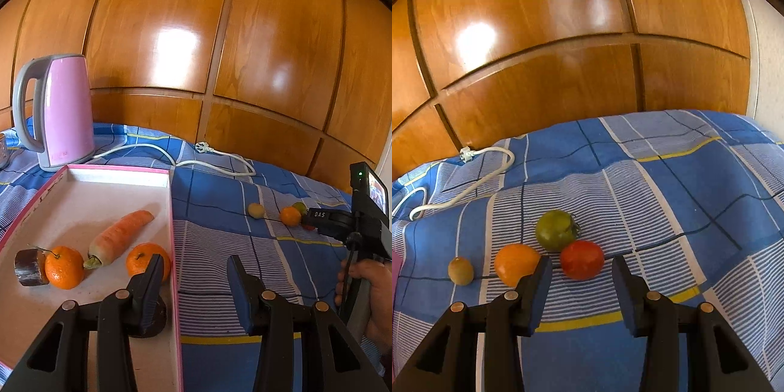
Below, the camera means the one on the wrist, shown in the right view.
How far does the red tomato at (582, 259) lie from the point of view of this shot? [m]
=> Around 0.121 meters.
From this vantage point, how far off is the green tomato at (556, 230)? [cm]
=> That's 13.7 centimeters.
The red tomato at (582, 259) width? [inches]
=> Maybe 1.2 inches.
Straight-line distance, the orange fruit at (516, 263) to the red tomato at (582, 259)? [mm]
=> Somewhere around 46 millimeters.
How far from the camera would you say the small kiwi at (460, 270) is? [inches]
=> Its depth is about 5.2 inches.
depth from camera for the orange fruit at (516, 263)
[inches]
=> Approximately 4.8 inches.
